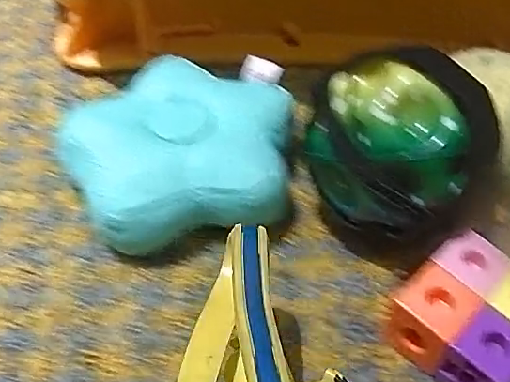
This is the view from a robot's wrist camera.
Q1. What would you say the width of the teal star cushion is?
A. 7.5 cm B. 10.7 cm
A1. A

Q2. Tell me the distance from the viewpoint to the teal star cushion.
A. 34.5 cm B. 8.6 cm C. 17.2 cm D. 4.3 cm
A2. C

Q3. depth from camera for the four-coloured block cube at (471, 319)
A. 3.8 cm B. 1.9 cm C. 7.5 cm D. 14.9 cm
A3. D

